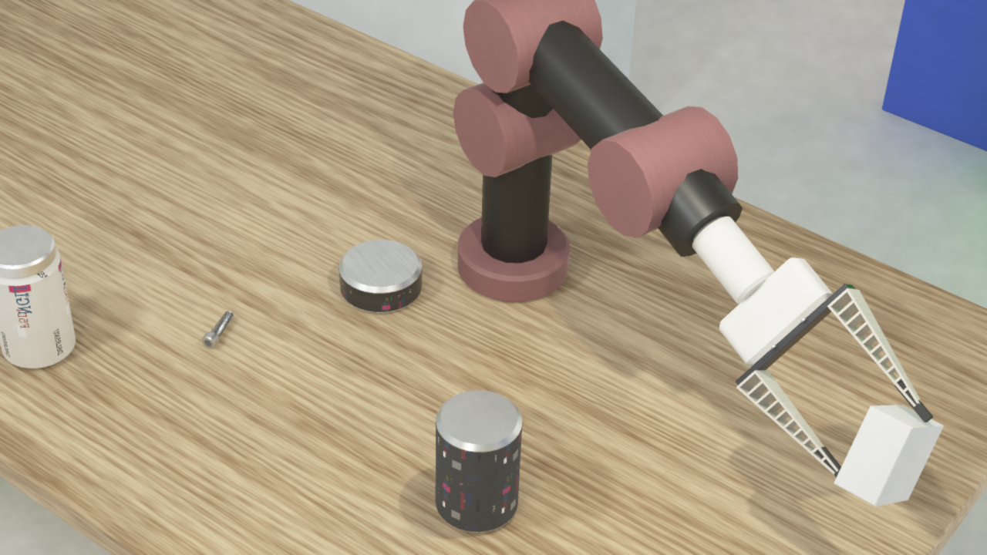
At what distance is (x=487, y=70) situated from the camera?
151.3 cm

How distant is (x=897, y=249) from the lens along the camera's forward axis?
2.941 metres

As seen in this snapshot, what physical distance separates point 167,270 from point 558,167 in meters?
0.460

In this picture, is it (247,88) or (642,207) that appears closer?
(642,207)

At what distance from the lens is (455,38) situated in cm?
264.1

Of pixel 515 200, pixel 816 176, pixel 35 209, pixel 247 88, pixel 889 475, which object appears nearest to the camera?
pixel 889 475

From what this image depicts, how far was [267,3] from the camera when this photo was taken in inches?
83.52

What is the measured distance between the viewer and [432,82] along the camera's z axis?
6.519ft

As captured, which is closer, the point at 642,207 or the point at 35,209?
the point at 642,207

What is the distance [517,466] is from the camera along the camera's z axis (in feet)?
4.612

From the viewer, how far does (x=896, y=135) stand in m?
3.223

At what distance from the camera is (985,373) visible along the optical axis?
1608mm

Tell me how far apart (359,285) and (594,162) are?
0.331m

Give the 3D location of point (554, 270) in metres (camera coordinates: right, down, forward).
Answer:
(0.063, -0.008, 1.664)

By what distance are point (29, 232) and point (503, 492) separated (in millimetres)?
518

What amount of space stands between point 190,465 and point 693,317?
53.1cm

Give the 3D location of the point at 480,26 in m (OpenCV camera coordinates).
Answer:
(-0.012, -0.231, 1.496)
